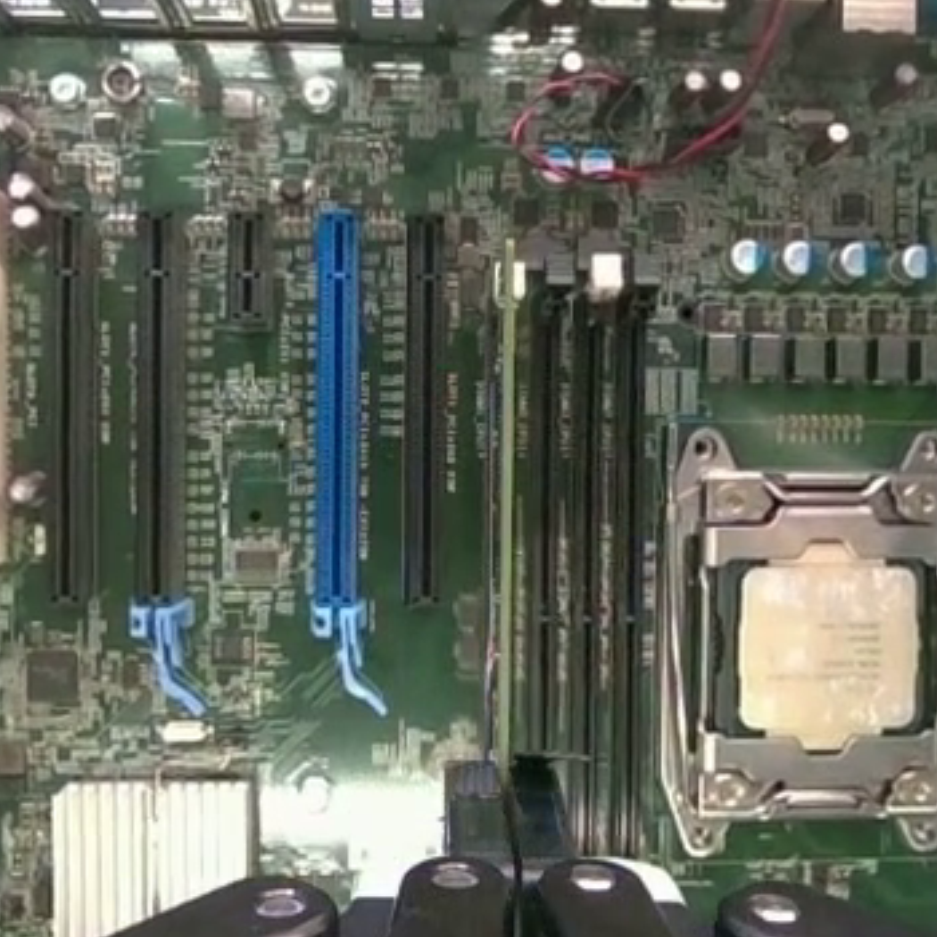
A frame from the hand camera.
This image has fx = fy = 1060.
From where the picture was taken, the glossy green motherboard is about 9.8in away.
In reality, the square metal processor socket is 1.7in wide.
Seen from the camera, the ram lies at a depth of 9.8in.
